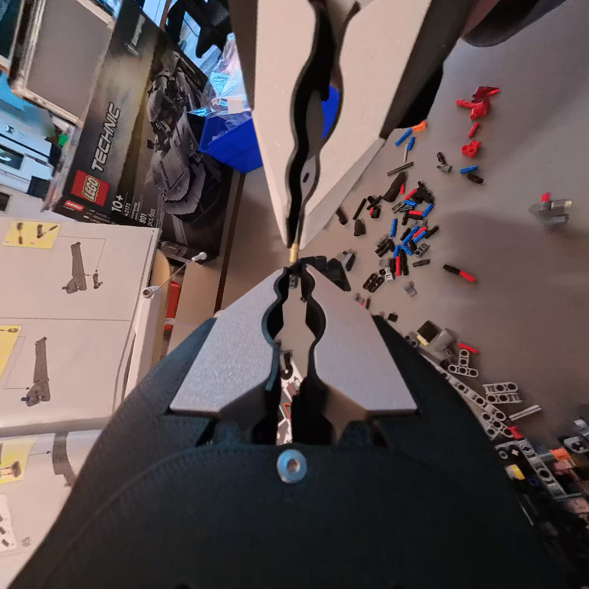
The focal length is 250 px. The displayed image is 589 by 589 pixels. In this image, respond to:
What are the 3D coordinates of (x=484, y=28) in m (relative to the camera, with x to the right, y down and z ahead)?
(0.114, -0.158, 0.147)

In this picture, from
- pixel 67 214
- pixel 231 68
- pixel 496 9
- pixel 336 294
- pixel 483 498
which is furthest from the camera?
pixel 231 68

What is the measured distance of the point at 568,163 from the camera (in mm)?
222

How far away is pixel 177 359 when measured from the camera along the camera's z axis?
77mm

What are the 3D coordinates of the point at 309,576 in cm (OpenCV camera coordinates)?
(0.2, 4.2, 3.7)

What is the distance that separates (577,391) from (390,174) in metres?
0.284

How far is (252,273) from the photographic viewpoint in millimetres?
459

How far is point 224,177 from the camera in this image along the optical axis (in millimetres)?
562

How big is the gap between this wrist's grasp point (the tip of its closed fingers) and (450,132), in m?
0.291

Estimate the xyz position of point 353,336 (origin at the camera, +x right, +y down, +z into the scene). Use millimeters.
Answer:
(20, 15, 85)

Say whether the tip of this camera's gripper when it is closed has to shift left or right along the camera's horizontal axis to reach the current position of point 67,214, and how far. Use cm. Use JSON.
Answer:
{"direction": "left", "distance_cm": 35.9}

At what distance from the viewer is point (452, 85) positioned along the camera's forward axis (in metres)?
0.302

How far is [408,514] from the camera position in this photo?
4.3cm

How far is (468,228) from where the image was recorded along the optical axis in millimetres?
259

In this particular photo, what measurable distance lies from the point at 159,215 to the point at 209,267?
5.85 inches

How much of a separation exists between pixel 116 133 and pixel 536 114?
553 millimetres

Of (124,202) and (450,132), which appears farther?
(124,202)

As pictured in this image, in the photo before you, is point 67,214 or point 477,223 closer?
point 477,223

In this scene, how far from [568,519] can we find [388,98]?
10.56 inches

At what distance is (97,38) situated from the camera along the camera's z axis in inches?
21.81

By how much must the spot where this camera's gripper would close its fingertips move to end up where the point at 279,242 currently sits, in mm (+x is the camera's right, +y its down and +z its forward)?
(-26, -75, 281)

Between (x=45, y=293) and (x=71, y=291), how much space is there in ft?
0.089

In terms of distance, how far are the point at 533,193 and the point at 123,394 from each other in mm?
456

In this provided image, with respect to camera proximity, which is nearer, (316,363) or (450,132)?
(316,363)

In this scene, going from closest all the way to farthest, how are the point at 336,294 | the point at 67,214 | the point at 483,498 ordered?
the point at 483,498
the point at 336,294
the point at 67,214

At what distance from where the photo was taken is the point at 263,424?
0.329m

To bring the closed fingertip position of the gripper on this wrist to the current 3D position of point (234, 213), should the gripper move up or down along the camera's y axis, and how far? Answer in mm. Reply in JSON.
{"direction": "up", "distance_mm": 161}
